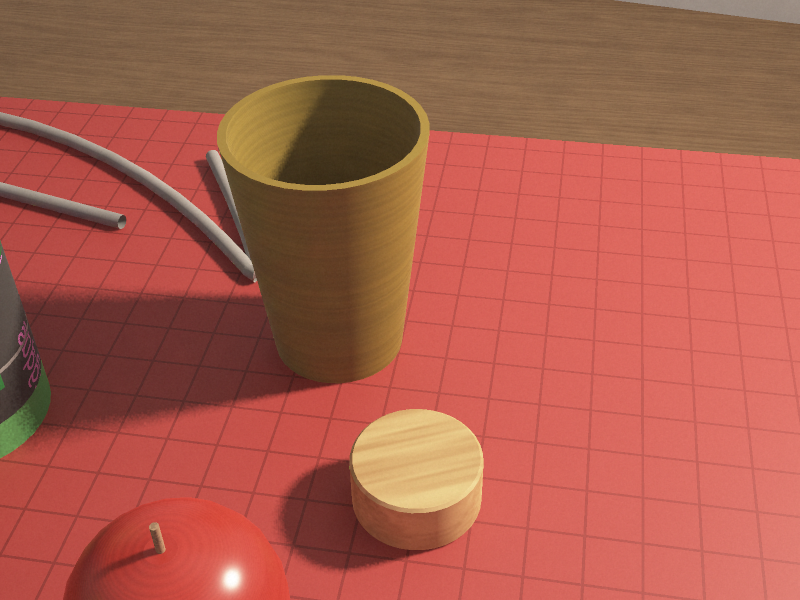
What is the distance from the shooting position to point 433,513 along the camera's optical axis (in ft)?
1.07

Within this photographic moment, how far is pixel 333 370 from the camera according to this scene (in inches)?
15.37

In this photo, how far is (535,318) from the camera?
42.1 centimetres

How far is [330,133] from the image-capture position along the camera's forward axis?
0.39 metres

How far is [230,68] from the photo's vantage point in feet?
7.43

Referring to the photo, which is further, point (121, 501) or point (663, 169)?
point (663, 169)

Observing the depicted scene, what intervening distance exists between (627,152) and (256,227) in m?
0.23

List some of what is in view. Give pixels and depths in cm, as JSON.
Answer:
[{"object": "cup", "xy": [329, 232], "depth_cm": 33.7}]

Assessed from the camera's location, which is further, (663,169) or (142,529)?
(663,169)

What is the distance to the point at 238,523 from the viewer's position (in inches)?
11.35

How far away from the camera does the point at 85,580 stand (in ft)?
0.90

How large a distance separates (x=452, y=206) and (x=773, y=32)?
2.11m

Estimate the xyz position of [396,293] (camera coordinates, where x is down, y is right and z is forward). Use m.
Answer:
(-0.002, -0.001, 0.376)

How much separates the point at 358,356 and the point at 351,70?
193.6 cm

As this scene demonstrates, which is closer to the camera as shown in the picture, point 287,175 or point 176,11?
point 287,175

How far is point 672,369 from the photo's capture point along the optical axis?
0.40m

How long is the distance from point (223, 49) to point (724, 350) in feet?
6.81

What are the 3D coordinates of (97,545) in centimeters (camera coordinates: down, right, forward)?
(6.6, -8.1, 28.0)
